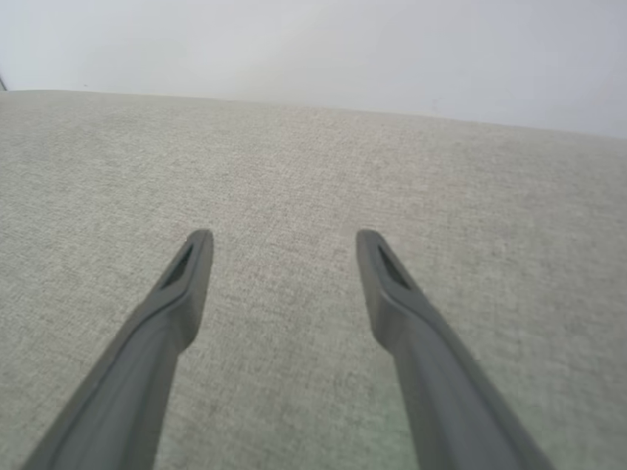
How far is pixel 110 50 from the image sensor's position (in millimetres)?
576

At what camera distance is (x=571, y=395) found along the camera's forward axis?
108 millimetres

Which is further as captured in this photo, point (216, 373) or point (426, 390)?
point (216, 373)

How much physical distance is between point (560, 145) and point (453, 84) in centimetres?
23.4

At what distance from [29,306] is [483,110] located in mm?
481

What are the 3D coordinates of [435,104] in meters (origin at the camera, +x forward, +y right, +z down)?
(0.461, 0.153, -0.164)

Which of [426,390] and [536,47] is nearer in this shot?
[426,390]

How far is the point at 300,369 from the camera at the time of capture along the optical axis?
0.376ft

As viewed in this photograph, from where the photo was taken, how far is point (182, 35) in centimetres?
51.5

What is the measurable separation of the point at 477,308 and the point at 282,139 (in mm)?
165

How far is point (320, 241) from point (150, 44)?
0.56 m

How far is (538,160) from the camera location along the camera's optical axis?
22.0cm

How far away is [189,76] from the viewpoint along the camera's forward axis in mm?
555

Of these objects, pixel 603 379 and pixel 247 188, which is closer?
pixel 603 379

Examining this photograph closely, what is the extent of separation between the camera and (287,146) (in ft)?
0.77

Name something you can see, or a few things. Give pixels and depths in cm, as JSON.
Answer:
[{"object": "pale wall", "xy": [362, 32], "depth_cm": 43.6}]

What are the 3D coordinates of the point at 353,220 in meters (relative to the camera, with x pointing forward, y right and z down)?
(0.170, 0.018, -0.007)

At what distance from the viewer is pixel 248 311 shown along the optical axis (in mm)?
131
